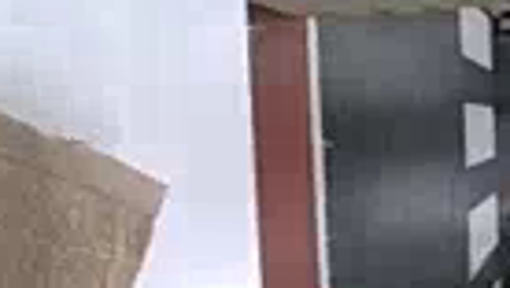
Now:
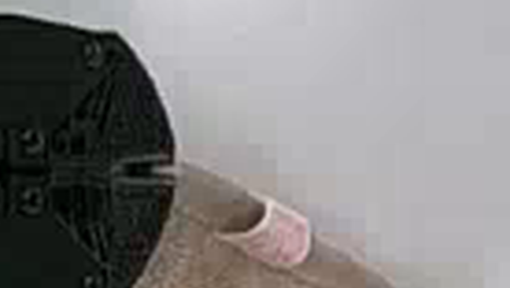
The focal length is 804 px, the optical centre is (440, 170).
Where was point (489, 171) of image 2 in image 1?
[88, 8]
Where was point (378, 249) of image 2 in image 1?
out of view
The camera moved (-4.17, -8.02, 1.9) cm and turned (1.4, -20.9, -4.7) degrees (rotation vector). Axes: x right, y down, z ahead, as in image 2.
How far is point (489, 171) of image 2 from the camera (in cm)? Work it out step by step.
Same point in image 1: (88, 8)
Lens distortion: small
With the camera's turn undone = (88, 8) rotated by (-1.4, 20.9, 4.7) degrees = (414, 26)
Disparity in y = 26 - 171 = -145 px
Pixels from centre = 26 - 170 = -144 px
Depth = (focal length × move down - pixels from centre × move ahead) / disparity = (804 × (-8.02) - (-144) × 1.9) / (-145) = (-6448.08 - (-273.6)) / (-145) = -6174.48 / (-145) = 42.6 cm
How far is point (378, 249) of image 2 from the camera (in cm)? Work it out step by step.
Same point in image 1: out of view, so can't triangulate
Depth by eye ≈ 34.9 cm
